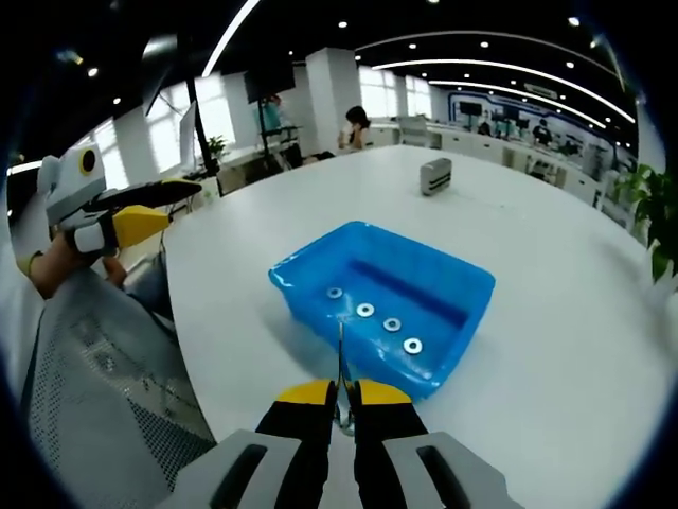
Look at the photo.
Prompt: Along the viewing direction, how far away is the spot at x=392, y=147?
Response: approx. 0.96 m

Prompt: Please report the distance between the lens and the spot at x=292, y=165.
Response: approx. 2.27 m

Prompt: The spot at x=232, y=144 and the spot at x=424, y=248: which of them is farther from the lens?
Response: the spot at x=232, y=144

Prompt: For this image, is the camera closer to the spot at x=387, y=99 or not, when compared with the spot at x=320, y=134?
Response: no

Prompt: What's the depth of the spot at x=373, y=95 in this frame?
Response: approx. 4.23 m

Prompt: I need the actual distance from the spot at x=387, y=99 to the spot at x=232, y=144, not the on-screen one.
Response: approx. 4.06 m

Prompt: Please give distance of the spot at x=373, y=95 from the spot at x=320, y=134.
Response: approx. 2.18 m

